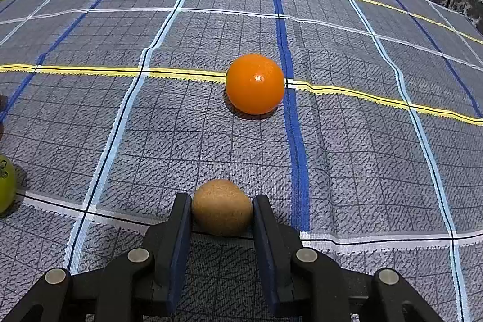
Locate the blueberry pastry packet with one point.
can't see any blueberry pastry packet
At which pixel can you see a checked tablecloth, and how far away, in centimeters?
(178, 43), 21.7 cm
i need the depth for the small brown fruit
10.7 cm
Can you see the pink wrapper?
no
